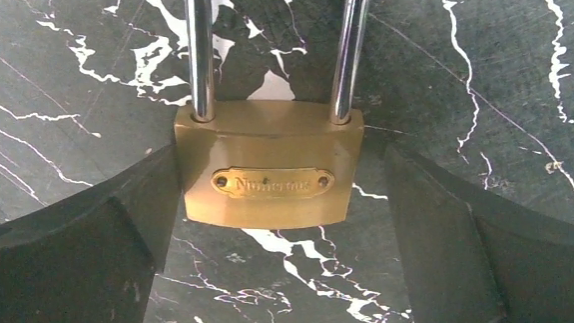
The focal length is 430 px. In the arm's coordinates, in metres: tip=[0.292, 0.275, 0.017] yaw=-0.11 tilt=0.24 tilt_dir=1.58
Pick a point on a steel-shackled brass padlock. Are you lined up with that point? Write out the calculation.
Steel-shackled brass padlock: pixel (266, 150)
Going straight down, the gripper lands at: (266, 148)
Error right in the image ~ 0.001 m
Error up in the image ~ 0.015 m
Image right, in the arm's axes = (cos(yaw), sin(yaw)) = (cos(-0.11), sin(-0.11)) = (0.994, -0.110)
Image up, in the arm's axes = (-sin(yaw), cos(yaw)) = (0.110, 0.994)
Move = error right * image right + error up * image up = 0.001 * (0.994, -0.110) + 0.015 * (0.110, 0.994) = (0.003, 0.015) m
Goal = tip + move = (0.292, 0.275) + (0.003, 0.015) = (0.295, 0.290) m
Length of the move = sqrt(0.003**2 + 0.015**2) = 0.015 m
Lined up (within 0.02 m)? 0.015 < 0.02, so yes
